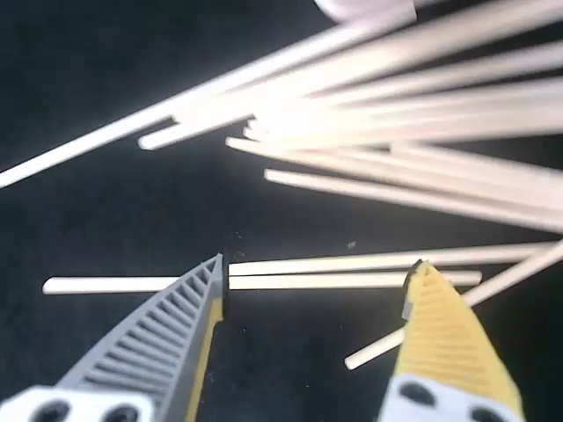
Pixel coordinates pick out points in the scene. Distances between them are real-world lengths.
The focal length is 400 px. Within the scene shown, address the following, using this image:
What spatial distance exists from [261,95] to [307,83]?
20mm

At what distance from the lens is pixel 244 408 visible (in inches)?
7.51

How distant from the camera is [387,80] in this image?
0.555ft

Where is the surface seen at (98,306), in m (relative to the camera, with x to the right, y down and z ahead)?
(-0.080, 0.047, 0.187)

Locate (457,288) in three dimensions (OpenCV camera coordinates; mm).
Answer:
(83, 37, 179)

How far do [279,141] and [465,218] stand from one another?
0.087 metres

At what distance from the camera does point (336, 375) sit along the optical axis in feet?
0.613

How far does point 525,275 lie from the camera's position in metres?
0.177

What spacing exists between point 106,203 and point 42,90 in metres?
0.056

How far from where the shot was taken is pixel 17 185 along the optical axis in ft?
0.598

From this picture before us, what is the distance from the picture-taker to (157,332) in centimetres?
9.3

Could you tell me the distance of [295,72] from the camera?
17.0 cm

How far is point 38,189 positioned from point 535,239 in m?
0.221

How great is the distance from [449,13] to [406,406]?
0.156m

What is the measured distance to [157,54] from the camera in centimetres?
17.3

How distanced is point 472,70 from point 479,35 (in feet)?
0.048

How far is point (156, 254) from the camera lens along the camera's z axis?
183 millimetres

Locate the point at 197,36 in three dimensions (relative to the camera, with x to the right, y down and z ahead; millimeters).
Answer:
(-31, -72, 171)
